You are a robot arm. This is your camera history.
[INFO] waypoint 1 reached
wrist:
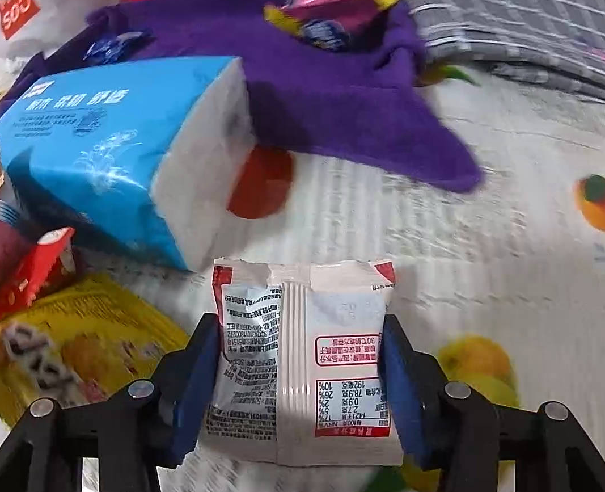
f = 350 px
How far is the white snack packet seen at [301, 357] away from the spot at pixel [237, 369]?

2.1 centimeters.

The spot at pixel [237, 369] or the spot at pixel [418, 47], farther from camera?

The spot at pixel [418, 47].

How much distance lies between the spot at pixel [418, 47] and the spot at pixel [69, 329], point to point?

22.7 centimeters.

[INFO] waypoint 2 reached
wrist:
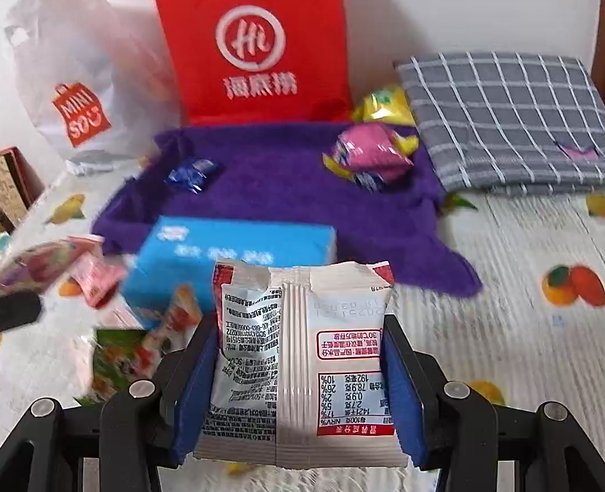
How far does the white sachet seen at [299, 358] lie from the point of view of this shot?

10.5 centimeters.

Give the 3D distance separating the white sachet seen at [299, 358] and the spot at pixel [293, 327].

1.0 centimeters.

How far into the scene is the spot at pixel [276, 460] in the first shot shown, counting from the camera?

9.6 centimeters.

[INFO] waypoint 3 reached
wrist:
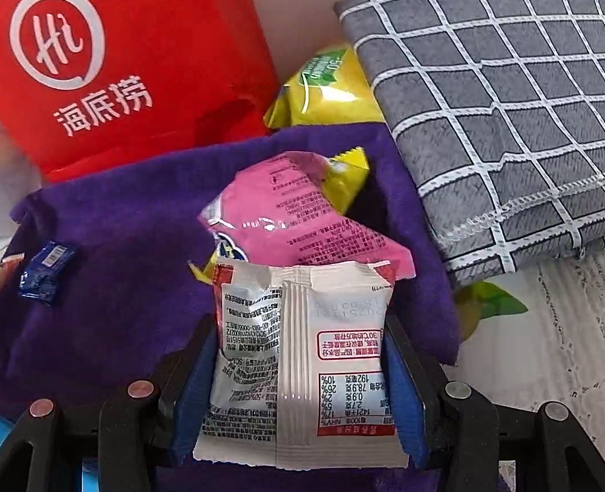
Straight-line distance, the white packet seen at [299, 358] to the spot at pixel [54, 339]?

21.0 centimeters.

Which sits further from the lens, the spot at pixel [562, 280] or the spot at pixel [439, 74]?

The spot at pixel [439, 74].

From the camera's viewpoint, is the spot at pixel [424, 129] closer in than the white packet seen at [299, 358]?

No.

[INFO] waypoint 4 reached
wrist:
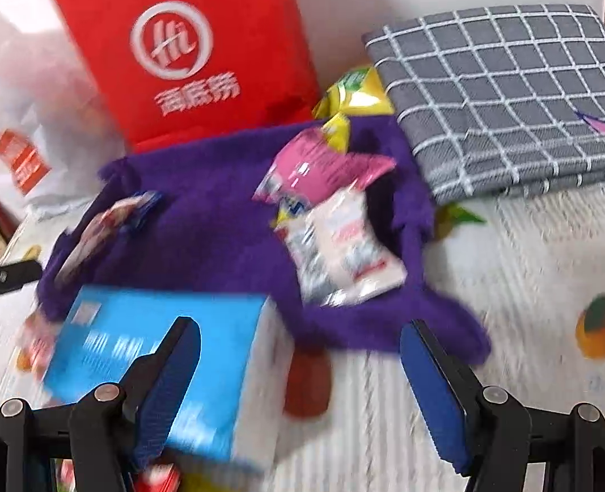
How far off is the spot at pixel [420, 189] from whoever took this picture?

24.0 centimeters.

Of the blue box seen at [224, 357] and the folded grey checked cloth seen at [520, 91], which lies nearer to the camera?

The blue box.

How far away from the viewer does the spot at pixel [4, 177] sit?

36.5 centimeters.

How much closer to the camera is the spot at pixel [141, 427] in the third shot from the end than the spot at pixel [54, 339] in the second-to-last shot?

13.9 centimeters.

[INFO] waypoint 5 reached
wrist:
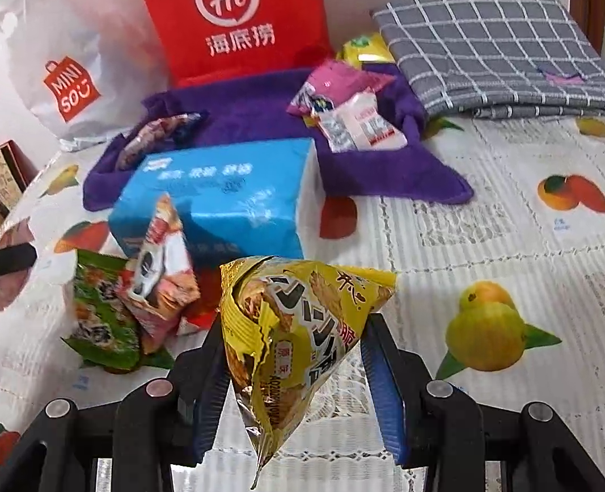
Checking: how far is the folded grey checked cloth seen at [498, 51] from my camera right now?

35.9 centimeters.

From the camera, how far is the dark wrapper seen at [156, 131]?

35.1 centimeters.

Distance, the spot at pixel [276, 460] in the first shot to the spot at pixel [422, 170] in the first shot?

14.3 centimeters.

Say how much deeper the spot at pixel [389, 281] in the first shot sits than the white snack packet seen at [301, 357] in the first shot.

2.1 centimeters.

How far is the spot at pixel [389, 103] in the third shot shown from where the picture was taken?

18.8 centimeters.

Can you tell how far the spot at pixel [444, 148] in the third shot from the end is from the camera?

16.6 centimeters.

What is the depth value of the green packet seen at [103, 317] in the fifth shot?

20.5 centimeters.

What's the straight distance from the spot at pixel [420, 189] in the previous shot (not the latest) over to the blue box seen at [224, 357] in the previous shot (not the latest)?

17.3 centimeters.

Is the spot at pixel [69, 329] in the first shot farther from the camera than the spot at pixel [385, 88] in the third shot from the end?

No.

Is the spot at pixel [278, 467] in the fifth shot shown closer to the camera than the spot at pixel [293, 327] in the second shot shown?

No.

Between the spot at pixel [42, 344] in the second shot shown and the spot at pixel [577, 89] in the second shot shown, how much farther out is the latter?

10.1 centimeters.

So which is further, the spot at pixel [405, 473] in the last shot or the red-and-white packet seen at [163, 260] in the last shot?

The red-and-white packet seen at [163, 260] in the last shot.

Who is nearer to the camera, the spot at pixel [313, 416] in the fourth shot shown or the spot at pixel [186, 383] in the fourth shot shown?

The spot at pixel [186, 383] in the fourth shot shown.

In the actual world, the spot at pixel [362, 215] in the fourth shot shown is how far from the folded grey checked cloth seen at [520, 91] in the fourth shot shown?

23.3 centimeters.

